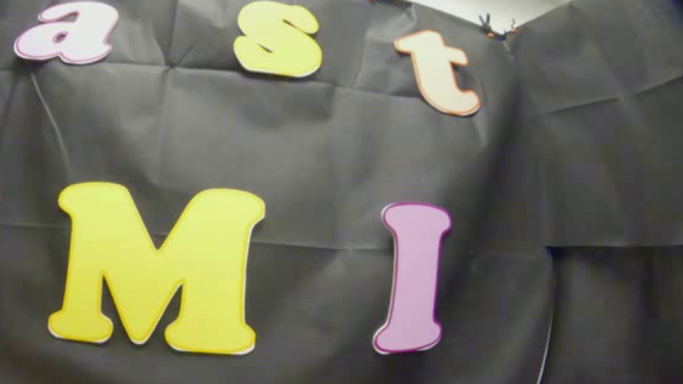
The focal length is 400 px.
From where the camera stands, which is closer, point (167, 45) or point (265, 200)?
point (265, 200)

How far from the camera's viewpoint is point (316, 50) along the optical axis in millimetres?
897

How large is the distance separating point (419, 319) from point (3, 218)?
2.606ft

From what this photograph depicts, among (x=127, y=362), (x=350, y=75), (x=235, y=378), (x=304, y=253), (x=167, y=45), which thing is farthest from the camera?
(x=350, y=75)

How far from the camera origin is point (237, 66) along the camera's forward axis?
0.800 m

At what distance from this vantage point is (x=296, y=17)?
0.925 metres

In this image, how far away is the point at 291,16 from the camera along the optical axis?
92.1 cm

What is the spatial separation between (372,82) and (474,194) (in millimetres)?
359

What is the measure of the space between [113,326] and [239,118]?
499 mm

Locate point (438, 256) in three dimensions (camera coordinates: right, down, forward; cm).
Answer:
(20.0, 13.1, 75.6)

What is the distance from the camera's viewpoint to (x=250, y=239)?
64.2cm

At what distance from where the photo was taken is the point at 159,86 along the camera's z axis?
70.5 centimetres

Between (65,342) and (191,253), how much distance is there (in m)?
0.276

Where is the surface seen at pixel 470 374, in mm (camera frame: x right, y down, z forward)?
(311, 396, 718)

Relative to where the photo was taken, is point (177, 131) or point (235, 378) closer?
point (235, 378)

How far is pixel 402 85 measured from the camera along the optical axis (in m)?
0.931

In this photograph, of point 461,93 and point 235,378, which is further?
point 461,93

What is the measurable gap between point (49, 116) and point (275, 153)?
1.477ft

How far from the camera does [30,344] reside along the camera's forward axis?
430 millimetres

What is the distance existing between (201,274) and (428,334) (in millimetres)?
443

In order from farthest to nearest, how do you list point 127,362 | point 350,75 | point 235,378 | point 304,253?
point 350,75 > point 304,253 > point 235,378 > point 127,362

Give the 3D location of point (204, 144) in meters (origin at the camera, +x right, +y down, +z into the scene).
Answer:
(-0.246, -0.103, 0.685)

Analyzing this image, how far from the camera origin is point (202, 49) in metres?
0.781
